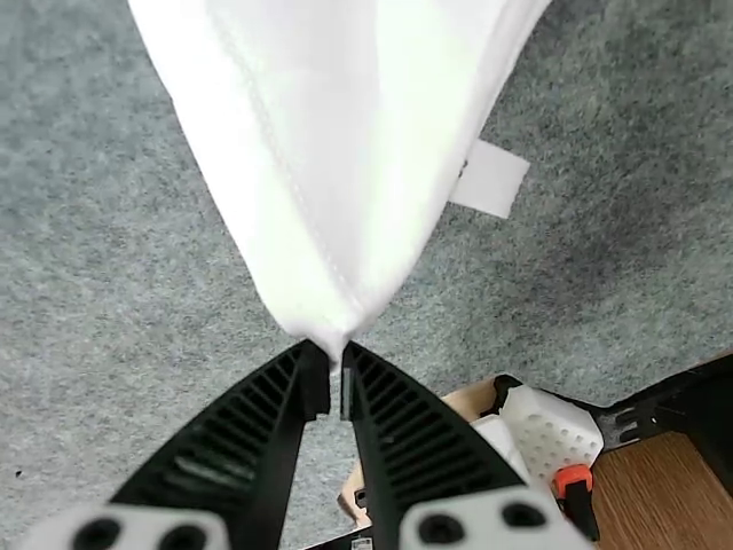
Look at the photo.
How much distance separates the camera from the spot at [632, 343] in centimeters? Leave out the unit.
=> 23.4
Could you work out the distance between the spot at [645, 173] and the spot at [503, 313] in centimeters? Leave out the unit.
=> 7.3
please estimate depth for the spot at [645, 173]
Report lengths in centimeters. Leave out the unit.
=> 18.4
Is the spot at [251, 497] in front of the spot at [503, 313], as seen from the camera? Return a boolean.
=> true
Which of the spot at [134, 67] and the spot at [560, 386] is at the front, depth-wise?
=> spot at [134, 67]
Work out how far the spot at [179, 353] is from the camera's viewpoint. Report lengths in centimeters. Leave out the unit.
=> 21.0
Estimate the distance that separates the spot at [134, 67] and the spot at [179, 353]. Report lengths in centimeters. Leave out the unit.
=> 11.1
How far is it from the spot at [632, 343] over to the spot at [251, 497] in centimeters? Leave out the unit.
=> 20.8
